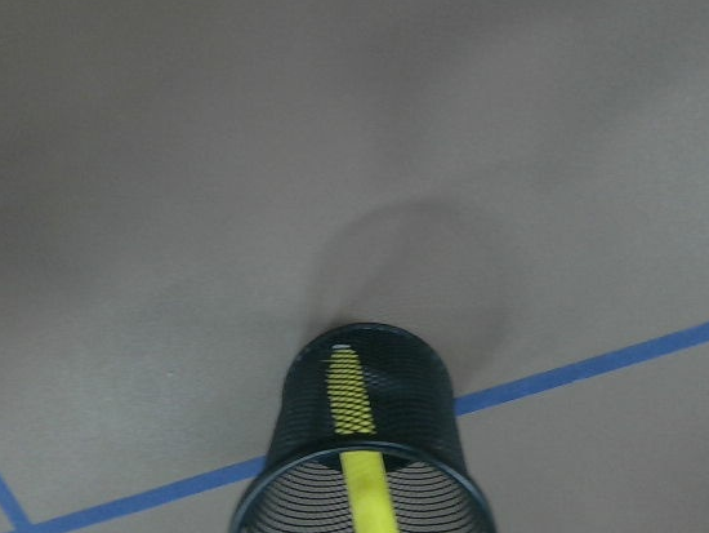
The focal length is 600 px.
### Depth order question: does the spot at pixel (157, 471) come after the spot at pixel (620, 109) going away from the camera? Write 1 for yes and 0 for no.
1

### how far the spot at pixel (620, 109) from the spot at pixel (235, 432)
~23.6 centimetres

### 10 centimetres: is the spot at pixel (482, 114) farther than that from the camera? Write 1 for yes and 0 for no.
1

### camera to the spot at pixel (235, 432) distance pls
30.5 centimetres from the camera.

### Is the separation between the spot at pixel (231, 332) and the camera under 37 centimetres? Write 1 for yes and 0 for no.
1

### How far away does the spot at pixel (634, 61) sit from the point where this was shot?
Looks like 24.3 centimetres.

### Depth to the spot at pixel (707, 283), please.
Estimated at 27.0 centimetres.

